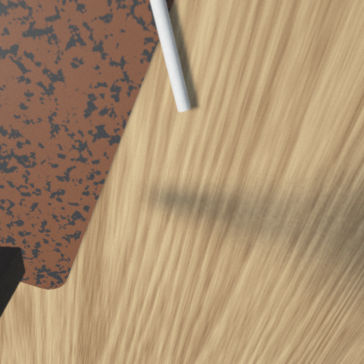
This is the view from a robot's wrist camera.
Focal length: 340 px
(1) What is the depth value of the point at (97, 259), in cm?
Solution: 15.4
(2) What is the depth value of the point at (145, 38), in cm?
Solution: 11.0
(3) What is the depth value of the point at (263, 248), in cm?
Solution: 15.3
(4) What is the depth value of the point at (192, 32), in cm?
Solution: 11.0
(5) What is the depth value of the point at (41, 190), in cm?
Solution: 13.6
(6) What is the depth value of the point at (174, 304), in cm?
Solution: 16.8
